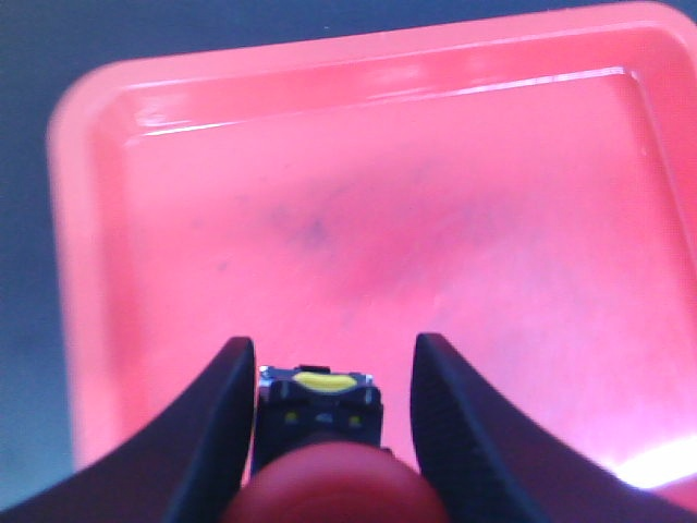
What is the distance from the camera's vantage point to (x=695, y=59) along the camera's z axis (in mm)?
290

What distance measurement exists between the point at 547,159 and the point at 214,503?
10.93 inches

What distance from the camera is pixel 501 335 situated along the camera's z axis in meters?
0.281

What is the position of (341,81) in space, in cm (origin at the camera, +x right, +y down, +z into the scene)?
(0.2, -8.1, 27.6)

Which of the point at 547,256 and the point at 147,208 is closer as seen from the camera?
the point at 147,208

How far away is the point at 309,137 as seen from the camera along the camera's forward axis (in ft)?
0.947

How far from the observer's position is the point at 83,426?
0.723ft

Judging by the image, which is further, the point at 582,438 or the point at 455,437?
the point at 582,438

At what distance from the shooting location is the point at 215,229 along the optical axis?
273mm

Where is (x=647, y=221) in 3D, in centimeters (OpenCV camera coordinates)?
(17.5, -0.9, 30.6)

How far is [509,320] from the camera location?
28.3 centimetres

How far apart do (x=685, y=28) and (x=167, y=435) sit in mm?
338

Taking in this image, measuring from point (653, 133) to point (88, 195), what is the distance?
0.985 feet

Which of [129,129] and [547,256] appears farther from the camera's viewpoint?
[547,256]

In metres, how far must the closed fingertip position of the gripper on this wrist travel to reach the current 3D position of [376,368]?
0.155

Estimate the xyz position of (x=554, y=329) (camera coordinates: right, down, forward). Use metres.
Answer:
(0.115, 0.048, 0.286)

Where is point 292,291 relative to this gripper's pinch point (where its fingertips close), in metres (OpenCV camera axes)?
(-0.024, -0.003, 0.152)

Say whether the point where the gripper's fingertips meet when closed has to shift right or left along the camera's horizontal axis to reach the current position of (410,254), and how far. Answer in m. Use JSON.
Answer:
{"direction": "right", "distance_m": 0.038}

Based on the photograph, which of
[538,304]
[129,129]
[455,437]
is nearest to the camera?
[455,437]

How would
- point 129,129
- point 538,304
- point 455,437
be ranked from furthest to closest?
point 538,304, point 129,129, point 455,437

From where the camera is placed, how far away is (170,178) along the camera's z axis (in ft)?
0.904

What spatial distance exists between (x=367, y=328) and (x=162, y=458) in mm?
206

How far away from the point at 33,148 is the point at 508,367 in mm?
267

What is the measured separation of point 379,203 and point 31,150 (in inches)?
7.07

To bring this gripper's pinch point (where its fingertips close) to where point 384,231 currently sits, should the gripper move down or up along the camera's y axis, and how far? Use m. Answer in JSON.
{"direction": "up", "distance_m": 0.034}

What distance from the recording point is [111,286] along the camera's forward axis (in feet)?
0.792

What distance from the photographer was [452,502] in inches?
3.53
